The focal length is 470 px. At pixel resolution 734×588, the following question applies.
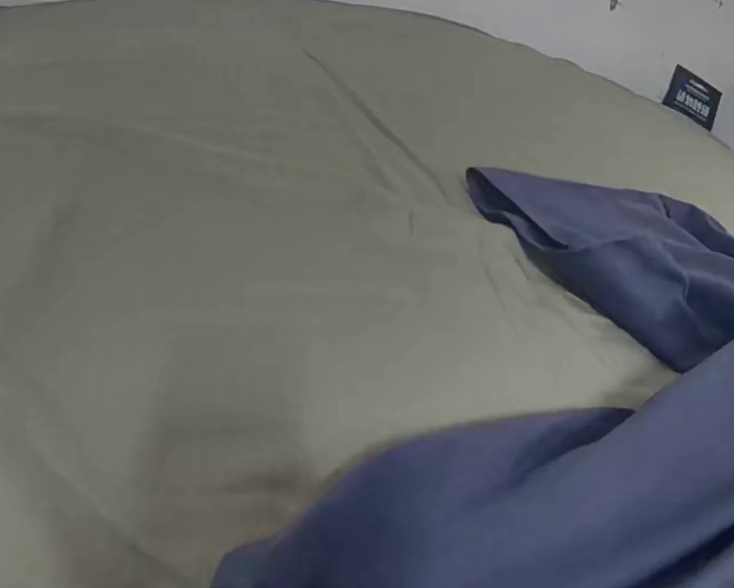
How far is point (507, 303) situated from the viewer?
219 mm

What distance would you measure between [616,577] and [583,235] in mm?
188

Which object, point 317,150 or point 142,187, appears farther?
point 317,150

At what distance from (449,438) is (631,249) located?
20.3cm

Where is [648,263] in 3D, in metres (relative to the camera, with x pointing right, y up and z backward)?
(0.179, 0.029, -0.275)

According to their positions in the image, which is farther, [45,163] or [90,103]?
[90,103]

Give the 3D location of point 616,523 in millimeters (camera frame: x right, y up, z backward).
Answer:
(104, -81, -159)

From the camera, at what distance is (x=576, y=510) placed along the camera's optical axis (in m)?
0.156

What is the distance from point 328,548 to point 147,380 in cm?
8.3

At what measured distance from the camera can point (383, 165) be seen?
0.281 meters

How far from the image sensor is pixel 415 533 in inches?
5.22

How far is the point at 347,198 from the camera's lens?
245 millimetres

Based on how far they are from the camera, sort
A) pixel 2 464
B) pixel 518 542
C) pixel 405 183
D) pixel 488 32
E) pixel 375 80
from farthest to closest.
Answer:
1. pixel 488 32
2. pixel 375 80
3. pixel 405 183
4. pixel 518 542
5. pixel 2 464

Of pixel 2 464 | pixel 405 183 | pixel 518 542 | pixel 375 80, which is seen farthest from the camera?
pixel 375 80

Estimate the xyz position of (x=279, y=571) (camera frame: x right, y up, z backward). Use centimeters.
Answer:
(-2.2, -7.6, -11.3)

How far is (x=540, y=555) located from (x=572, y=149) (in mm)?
378

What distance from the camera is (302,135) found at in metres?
0.290

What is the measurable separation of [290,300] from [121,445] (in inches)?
3.38

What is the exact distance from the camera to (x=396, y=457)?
14.7 cm

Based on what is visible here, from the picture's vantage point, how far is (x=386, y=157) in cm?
29.1

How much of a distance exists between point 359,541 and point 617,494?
0.112 m

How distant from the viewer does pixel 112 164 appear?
233mm
